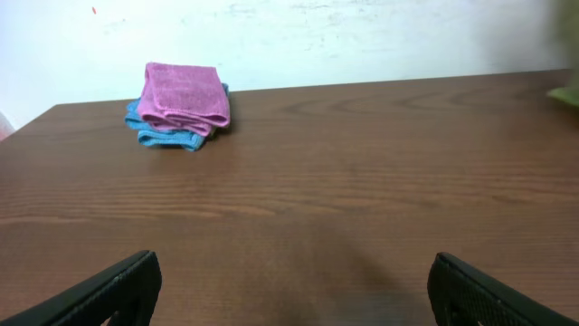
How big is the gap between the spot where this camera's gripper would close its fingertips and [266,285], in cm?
18.4

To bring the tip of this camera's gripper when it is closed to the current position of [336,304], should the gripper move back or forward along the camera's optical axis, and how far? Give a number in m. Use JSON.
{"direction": "forward", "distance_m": 0.148}

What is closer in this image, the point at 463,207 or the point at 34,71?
the point at 463,207

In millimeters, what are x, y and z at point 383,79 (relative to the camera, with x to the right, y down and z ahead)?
(194, -179, 621)

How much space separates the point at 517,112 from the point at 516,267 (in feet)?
1.027

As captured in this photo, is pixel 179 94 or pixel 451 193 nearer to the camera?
pixel 451 193

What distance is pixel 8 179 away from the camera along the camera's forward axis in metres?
0.433

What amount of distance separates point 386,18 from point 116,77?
582mm

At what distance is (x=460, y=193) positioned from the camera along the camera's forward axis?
0.331 m

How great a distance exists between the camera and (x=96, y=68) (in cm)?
63.5

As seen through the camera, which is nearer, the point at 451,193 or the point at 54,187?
the point at 451,193

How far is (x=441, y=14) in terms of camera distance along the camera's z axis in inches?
21.42

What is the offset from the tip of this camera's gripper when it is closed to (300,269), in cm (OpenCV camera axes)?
(1.0, 6.4, 17.7)

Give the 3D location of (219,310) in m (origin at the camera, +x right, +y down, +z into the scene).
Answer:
(-0.061, 0.124, 0.247)

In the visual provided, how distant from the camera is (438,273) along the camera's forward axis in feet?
0.293

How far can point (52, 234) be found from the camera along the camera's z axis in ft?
1.098

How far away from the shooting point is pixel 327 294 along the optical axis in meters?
0.250

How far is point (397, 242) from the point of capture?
28.6 cm

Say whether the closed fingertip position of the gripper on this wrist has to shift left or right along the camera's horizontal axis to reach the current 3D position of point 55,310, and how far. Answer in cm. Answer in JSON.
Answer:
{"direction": "left", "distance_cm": 4.6}

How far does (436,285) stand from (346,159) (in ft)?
1.030

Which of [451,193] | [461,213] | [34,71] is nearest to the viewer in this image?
[461,213]

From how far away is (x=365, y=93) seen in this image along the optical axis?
0.561m

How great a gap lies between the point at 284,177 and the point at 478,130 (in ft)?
0.967

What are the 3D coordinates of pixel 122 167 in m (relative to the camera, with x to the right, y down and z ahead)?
(-0.250, 0.006, 0.431)

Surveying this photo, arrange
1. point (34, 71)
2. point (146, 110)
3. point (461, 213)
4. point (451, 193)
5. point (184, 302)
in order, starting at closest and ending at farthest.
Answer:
1. point (184, 302)
2. point (461, 213)
3. point (451, 193)
4. point (146, 110)
5. point (34, 71)

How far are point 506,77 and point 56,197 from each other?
78.7cm

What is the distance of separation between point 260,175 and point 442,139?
26.5 cm
